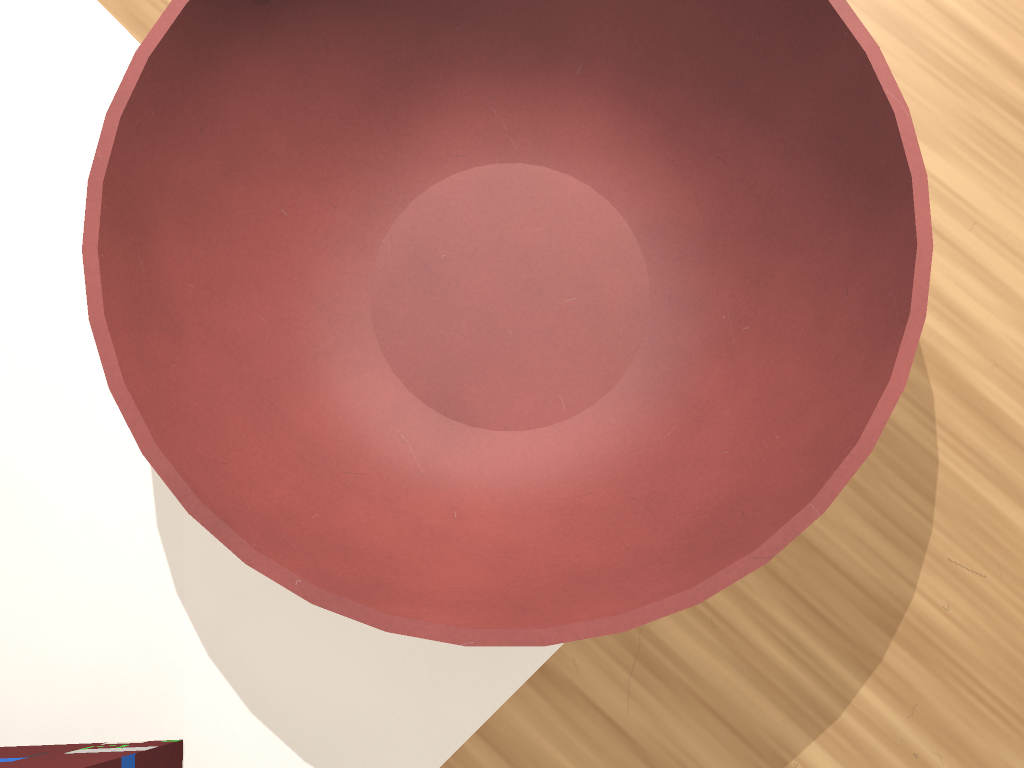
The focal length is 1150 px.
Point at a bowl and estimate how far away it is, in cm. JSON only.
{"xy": [507, 294], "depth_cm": 27.0}
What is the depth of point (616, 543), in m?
0.234
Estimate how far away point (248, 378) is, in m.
0.247
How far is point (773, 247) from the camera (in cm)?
25.5
